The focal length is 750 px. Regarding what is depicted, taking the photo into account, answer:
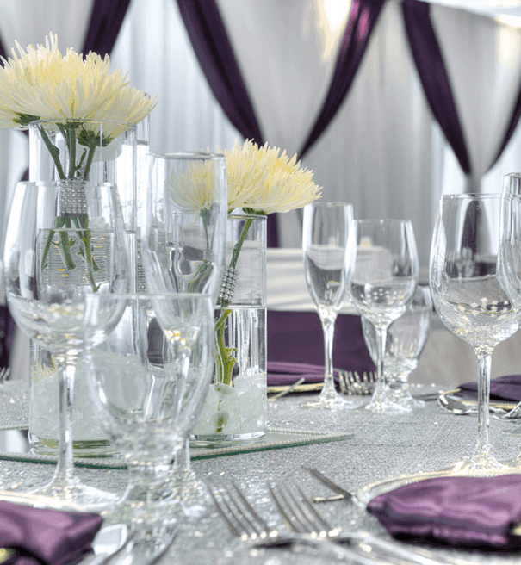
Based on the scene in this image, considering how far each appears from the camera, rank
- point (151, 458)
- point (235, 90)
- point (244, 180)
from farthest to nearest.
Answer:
point (235, 90)
point (244, 180)
point (151, 458)

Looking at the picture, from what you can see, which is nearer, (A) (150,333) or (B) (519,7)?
(A) (150,333)

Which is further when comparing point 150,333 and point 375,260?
point 375,260

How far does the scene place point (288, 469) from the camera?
0.71 m

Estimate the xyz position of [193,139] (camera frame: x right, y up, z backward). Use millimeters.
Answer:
(-483, 1024, -5391)

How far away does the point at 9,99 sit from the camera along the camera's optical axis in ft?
2.45

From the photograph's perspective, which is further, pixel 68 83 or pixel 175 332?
pixel 68 83

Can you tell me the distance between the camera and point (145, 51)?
5191 mm

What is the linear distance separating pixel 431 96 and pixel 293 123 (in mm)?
1514

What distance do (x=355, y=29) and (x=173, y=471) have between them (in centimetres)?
562

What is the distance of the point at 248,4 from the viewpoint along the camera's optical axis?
5461 millimetres

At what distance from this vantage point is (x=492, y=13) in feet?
21.4

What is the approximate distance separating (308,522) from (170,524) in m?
0.10

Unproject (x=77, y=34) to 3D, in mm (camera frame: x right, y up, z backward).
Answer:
(-1070, 1452, -4398)

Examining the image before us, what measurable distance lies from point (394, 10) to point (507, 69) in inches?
52.0

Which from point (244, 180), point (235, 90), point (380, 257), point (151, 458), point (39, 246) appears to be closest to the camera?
point (151, 458)

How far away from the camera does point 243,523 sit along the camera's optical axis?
0.51 m

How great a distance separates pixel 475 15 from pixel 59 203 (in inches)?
263

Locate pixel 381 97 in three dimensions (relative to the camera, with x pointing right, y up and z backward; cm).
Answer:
(102, 156, -633)

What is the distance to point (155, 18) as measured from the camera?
5.17 m

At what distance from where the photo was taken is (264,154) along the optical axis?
0.81 meters

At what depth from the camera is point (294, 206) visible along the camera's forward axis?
863 mm

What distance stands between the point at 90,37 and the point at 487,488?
435cm
